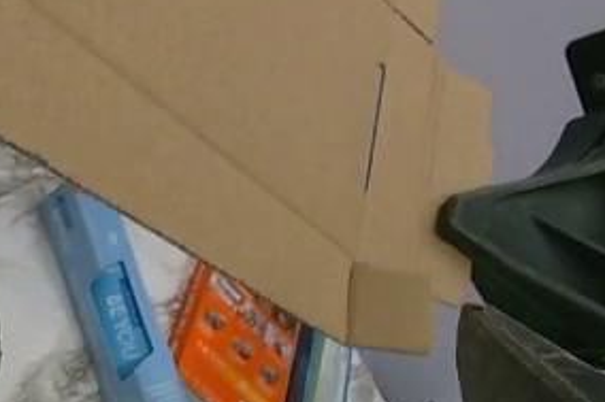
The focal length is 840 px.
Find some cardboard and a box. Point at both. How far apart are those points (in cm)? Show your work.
Cardboard: at (184, 7), depth: about 16.3 cm
Box: at (133, 364), depth: about 51.1 cm
Gap in the image plane: about 14.4 cm
Depth gap = 51.1 - 16.3 = 34.8 cm
Distance = sqrt(gap in the image plane^2 + depth gap^2) = sqrt(14.4^2 + 34.8^2) = 37.7 cm
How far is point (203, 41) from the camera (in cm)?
16.8
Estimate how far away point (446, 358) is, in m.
0.821
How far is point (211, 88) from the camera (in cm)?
16.9
